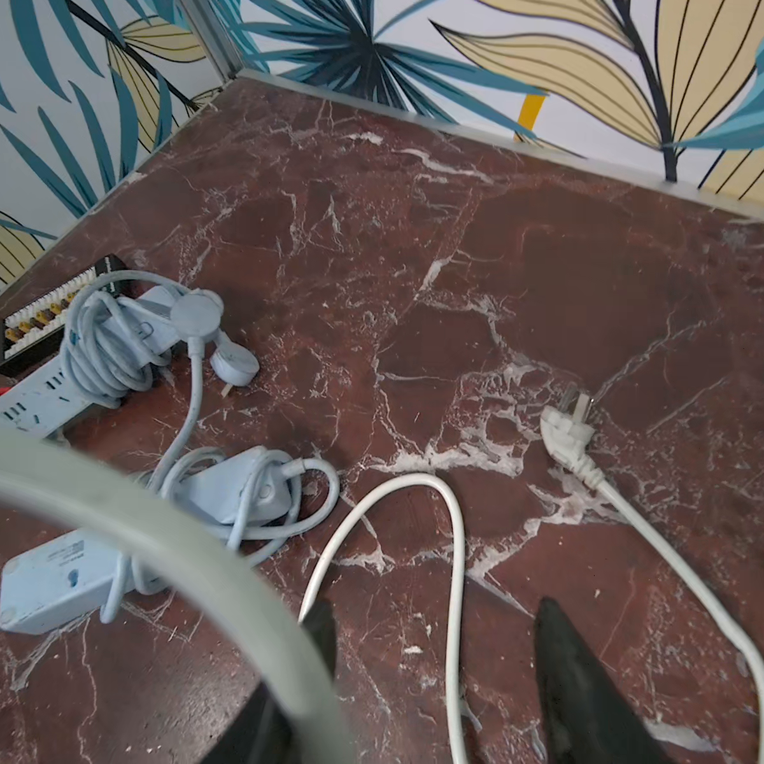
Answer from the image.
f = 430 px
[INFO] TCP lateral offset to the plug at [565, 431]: 8.2 centimeters right
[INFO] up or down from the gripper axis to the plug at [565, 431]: down
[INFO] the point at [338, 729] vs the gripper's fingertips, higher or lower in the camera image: lower
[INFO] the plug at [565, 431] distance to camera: 27.5 centimeters
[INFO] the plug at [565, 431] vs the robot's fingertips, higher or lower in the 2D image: higher
